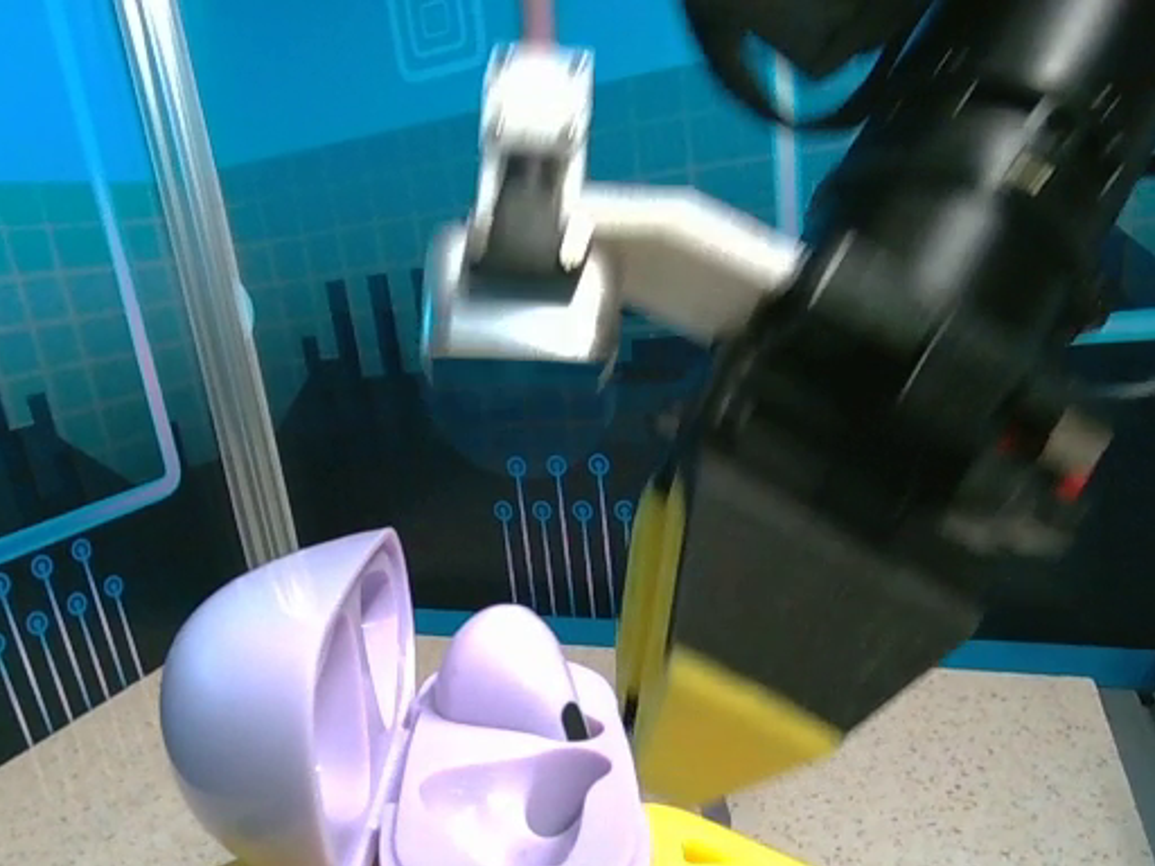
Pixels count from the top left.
Question: Let's figure out how wide the seated earbud is.
Answer: 1.2 cm.

Question: What's the camera's distance to the seated earbud?
Answer: 8.2 cm.

Question: What's the distance between the lilac case near (501, 824) and the case lid near (287, 688)?
Answer: 2.1 cm.

